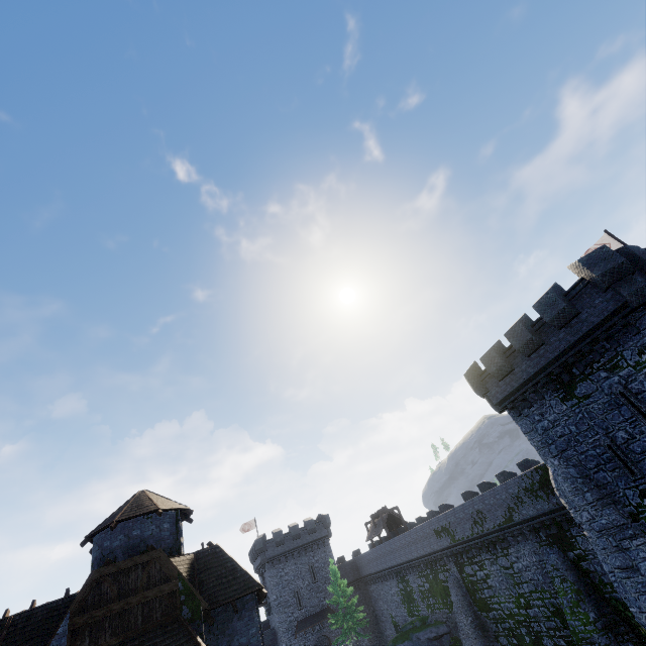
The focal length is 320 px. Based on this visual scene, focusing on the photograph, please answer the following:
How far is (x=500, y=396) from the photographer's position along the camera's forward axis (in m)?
21.2

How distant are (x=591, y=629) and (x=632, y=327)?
61.1ft

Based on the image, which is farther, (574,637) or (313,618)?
(313,618)

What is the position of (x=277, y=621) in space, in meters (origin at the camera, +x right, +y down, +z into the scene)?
(-6.03, 39.16, 42.41)

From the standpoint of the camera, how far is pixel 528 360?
63.1ft

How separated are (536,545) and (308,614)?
35.1m

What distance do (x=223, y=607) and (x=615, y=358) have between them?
24.6 m

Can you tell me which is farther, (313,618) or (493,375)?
(313,618)

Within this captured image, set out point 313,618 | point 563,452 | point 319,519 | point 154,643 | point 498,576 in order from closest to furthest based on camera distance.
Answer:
1. point 154,643
2. point 563,452
3. point 498,576
4. point 313,618
5. point 319,519

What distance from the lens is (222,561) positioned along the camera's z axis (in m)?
20.2

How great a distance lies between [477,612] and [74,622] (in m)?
31.9

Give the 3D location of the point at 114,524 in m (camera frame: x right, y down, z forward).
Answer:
(-12.51, 12.09, 19.39)

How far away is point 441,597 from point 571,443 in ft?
88.2

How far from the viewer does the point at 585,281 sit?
16.1 metres

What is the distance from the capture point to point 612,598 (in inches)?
766

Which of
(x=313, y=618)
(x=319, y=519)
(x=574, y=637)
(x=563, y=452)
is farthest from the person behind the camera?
(x=319, y=519)

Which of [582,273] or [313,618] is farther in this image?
[313,618]

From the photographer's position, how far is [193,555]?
810 inches

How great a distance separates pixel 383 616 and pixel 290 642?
43.2ft

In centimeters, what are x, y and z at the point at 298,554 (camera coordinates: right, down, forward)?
(-365, 3418, 4766)

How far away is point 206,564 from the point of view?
19953 millimetres

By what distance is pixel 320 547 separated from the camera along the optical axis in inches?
1927

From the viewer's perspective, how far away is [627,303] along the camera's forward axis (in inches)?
582
